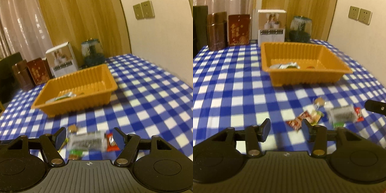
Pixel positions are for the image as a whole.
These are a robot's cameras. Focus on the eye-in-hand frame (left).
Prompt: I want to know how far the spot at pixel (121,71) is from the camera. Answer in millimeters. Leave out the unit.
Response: 526

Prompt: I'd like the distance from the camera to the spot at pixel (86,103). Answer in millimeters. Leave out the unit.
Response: 326

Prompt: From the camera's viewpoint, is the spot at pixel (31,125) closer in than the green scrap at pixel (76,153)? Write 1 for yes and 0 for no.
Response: 0

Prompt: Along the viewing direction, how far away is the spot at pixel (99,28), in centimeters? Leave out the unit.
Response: 62.5

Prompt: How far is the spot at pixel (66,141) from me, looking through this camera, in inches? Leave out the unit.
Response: 10.1

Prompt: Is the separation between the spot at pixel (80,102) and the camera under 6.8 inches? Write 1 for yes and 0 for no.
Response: 0

